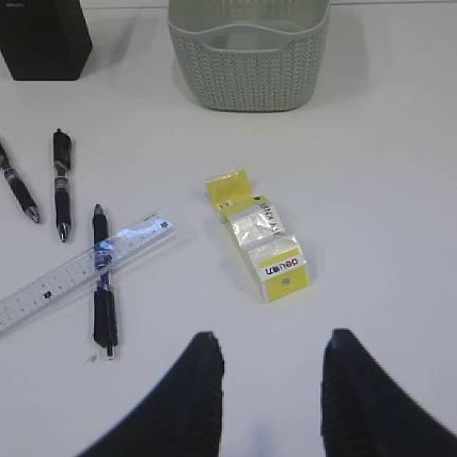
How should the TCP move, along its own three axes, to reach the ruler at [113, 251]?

Left: 0.116 metres, then down: 0.108 metres, then forward: 0.274 metres

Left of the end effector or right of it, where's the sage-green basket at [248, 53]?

Left

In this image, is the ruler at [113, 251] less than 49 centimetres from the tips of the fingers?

Yes

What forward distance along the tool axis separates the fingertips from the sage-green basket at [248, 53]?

Approximately 0.398 metres

